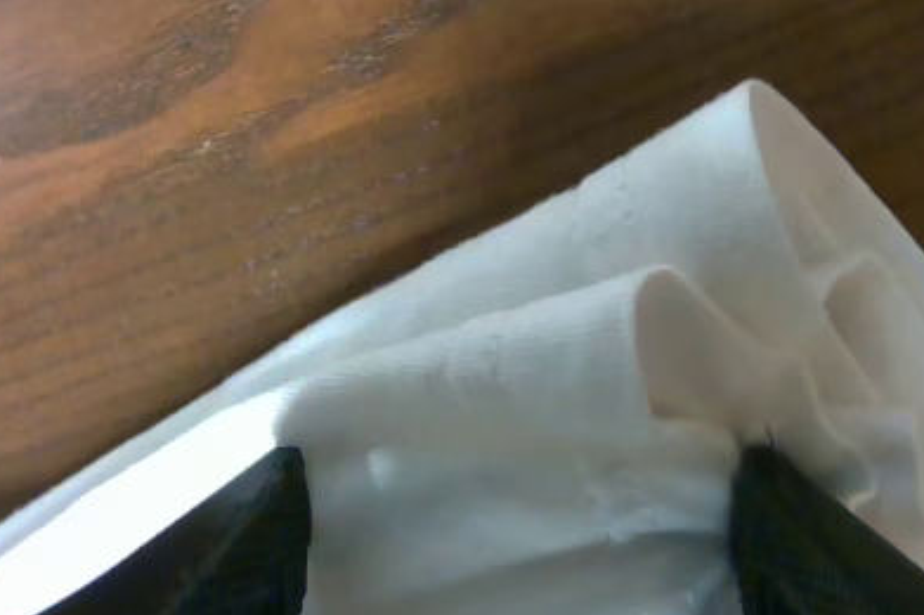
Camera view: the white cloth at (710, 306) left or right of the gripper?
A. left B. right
B. right
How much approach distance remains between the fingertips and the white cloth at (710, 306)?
0.6 cm.
